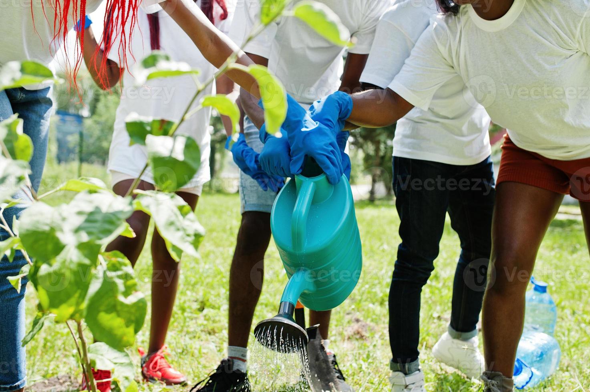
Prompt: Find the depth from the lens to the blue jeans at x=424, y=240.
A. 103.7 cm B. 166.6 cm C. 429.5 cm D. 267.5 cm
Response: D

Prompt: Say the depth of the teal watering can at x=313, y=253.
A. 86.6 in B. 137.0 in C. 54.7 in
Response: A

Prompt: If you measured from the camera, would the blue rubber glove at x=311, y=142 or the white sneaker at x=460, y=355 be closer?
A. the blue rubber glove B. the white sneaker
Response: A

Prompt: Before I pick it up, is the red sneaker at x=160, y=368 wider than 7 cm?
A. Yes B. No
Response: A

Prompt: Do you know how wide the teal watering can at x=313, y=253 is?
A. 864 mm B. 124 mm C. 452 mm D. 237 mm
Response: D

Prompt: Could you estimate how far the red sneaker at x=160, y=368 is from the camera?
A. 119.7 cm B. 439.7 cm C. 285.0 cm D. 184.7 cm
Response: C

